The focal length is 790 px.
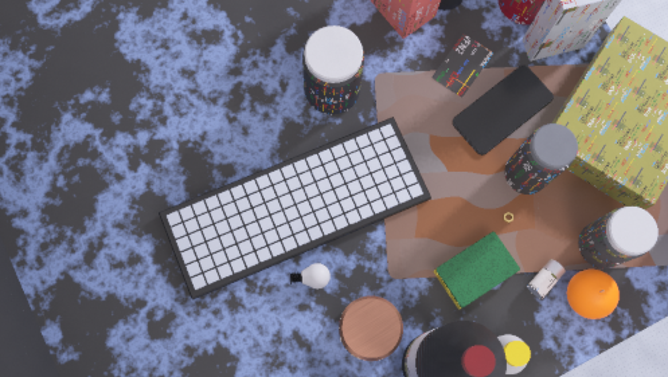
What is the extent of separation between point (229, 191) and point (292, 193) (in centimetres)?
8.8

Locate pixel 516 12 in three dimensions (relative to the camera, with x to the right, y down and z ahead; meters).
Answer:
(0.267, -0.257, 1.152)

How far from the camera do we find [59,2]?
1181mm

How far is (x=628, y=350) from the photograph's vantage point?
1.994 metres

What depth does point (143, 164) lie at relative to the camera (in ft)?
3.692

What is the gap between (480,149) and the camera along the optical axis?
1128mm

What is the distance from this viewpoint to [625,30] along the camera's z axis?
1.118 m

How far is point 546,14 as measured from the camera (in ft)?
3.493

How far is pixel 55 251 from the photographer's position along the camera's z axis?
1.094 metres

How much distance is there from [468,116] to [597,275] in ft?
0.930

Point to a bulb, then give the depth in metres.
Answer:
(312, 277), 1.060 metres

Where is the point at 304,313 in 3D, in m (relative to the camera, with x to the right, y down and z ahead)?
(-0.040, 0.170, 1.081)

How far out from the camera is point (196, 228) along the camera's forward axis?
1085mm

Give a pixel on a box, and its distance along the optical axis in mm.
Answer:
(637, 113), 1089 mm
